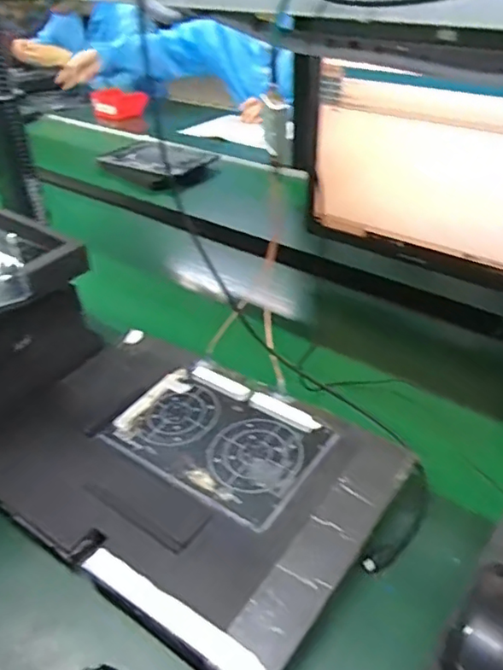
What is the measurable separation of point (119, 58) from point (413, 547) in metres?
1.66

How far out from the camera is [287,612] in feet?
1.49

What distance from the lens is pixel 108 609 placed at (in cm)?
47.8

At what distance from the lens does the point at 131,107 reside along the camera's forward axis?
1.70 m

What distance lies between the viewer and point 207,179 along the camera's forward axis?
1.31m

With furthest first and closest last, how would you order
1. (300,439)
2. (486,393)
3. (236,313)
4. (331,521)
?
(486,393) → (236,313) → (300,439) → (331,521)

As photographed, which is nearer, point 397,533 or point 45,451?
point 397,533

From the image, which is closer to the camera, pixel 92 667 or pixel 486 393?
pixel 92 667

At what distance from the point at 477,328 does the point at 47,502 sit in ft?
1.91

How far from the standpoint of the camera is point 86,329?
705 millimetres

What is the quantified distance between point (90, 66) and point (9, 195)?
114.4 cm

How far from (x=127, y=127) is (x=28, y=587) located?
4.913 feet

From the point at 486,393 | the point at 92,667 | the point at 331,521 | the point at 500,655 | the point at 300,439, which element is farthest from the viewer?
the point at 486,393

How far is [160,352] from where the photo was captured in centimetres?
69.9

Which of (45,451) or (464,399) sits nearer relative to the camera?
(45,451)

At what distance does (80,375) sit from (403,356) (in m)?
0.45

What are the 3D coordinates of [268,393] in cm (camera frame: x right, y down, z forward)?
(1.9, 6.2, 63.9)

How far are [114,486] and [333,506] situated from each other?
204 mm

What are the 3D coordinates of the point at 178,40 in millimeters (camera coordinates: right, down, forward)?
(-220, -882, 1711)

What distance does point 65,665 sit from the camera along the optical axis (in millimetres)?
454

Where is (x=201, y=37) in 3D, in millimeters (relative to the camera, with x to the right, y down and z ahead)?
(-151, -907, 1743)

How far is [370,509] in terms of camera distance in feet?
1.71

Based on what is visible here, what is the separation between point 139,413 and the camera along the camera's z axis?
2.039 feet
